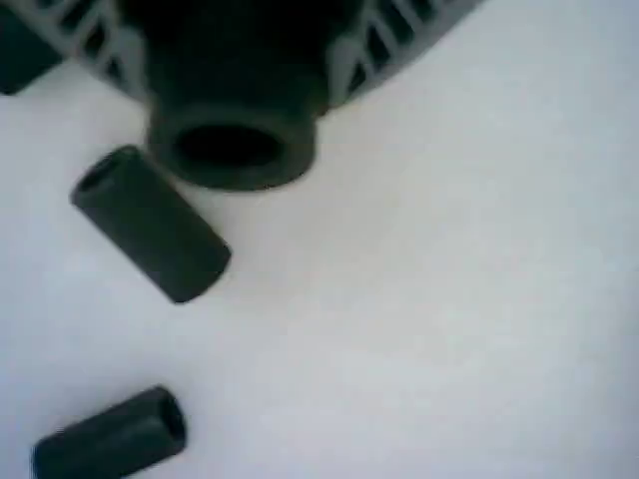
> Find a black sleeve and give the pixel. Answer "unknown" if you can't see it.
(230, 141)
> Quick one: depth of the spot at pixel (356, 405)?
19.7 cm
